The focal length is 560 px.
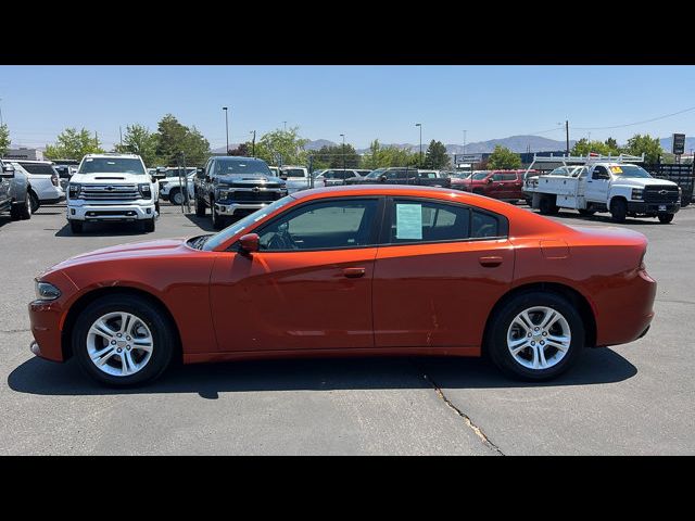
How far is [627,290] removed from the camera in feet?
14.9

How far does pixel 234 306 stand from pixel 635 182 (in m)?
18.0

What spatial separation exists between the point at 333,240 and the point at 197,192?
16.3m

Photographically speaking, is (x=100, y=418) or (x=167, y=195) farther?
(x=167, y=195)

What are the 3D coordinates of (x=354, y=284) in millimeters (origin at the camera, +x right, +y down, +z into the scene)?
(55, 190, 4344)

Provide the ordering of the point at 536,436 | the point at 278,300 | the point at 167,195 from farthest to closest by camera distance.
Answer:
the point at 167,195, the point at 278,300, the point at 536,436

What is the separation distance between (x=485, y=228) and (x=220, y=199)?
11.3m

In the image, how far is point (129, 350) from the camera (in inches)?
172

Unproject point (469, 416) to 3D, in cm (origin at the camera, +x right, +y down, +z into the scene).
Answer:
(86, 109, 392)

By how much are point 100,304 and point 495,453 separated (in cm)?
308

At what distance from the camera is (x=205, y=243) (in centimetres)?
480

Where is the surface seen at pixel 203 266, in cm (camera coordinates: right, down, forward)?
(-112, 5, 435)

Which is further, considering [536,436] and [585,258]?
[585,258]

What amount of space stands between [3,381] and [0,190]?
13342 millimetres

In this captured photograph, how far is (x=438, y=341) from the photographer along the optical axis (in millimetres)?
4477

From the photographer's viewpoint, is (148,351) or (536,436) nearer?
(536,436)

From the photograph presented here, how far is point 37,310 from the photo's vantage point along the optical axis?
14.4ft

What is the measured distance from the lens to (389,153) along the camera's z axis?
66.8 metres

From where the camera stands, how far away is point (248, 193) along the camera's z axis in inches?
590

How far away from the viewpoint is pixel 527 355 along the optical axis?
4.59 metres

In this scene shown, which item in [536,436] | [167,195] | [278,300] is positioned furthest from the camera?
[167,195]

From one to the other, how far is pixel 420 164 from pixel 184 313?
59501 mm

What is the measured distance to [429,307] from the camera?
174 inches
